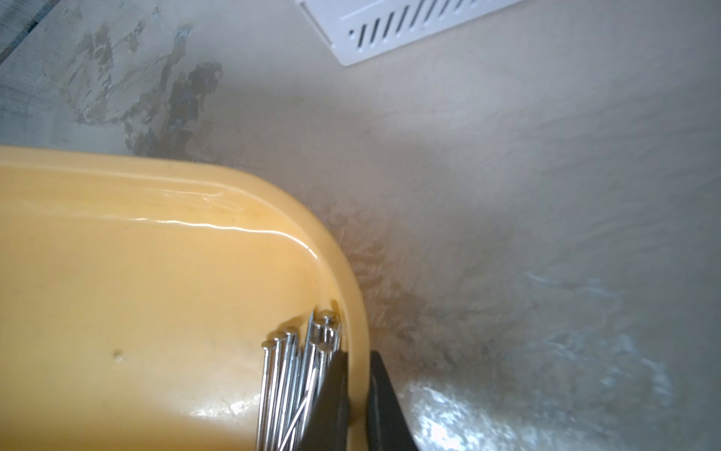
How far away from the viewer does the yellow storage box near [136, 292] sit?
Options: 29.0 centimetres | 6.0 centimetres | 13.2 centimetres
13.2 centimetres

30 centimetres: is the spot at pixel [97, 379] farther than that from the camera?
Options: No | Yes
No

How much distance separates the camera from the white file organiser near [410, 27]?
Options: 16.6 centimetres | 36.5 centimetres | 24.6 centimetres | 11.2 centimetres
11.2 centimetres

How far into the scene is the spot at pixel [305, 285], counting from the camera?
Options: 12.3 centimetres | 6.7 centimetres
12.3 centimetres

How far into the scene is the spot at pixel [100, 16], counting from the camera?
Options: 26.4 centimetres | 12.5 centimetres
26.4 centimetres

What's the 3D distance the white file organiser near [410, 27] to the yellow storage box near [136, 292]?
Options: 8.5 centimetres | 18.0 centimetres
18.0 centimetres

